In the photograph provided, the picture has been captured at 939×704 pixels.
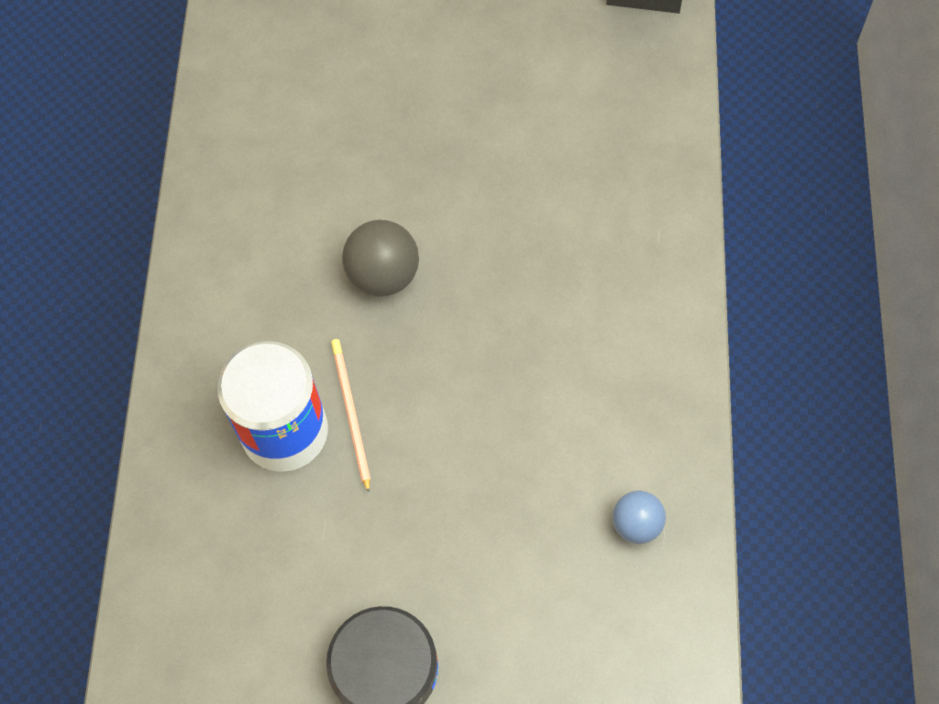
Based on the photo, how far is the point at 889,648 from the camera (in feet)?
5.54

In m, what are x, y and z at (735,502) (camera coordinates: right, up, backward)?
(0.339, -0.192, -1.767)

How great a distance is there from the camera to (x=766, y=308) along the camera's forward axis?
1.88 meters

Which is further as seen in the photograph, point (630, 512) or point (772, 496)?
point (772, 496)

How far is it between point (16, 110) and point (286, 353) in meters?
1.14

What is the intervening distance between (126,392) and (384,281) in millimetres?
783

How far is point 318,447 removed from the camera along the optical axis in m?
1.16

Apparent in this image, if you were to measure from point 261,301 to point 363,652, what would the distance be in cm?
33.6

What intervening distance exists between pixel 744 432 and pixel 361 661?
0.87 m

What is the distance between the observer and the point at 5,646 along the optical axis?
1.72 meters

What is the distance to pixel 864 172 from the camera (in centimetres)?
195.5

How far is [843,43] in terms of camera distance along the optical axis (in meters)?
2.04

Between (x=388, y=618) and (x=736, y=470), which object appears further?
(x=736, y=470)

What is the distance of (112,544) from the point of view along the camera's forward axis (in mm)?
1143

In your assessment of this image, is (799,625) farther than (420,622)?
Yes

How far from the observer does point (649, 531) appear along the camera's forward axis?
1099 millimetres

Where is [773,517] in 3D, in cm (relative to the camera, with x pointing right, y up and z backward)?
(38.5, -21.0, -175.8)

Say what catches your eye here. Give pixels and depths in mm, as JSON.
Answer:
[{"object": "ball", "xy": [381, 258], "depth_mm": 1171}, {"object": "pencil", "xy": [351, 413], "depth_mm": 1176}]
